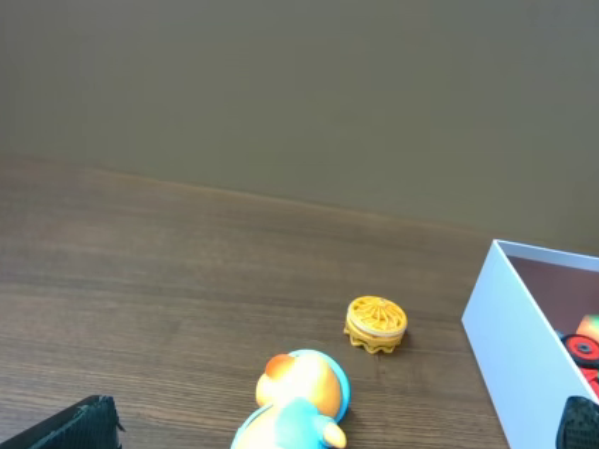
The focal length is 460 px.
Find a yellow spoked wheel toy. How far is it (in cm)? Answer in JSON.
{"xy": [375, 317], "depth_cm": 38.4}
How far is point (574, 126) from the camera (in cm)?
58.5
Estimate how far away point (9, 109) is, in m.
0.557
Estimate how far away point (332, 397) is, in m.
0.279
